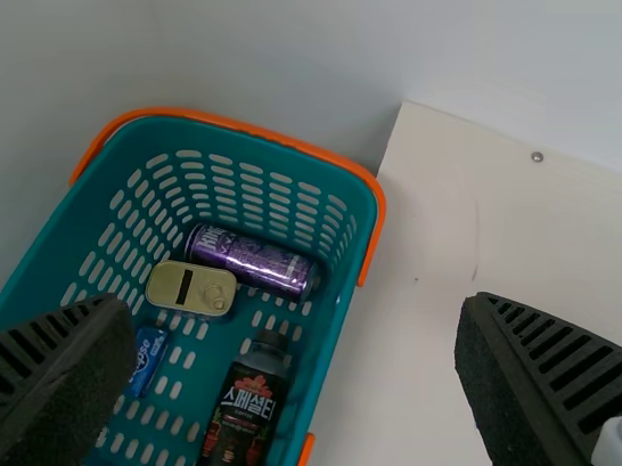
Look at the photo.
Q: Using the usual image convention with the origin at the top-left corner, which has a greater row index: the purple can at x=252, y=260 or the small blue pack at x=146, y=358?
A: The small blue pack
Q: If the dark coffee bottle at x=243, y=411 rolls and bumps the small blue pack at x=146, y=358, does the small blue pack at x=146, y=358 get pushed right or left as the camera sees it?
A: Left
Q: To move the yellow-green tin at x=190, y=288 farther from the middle of the picture, which way would it have to go, right or left?
A: Left
Q: Which side of the photo is the yellow-green tin at x=190, y=288 not on, right or left?
A: Right
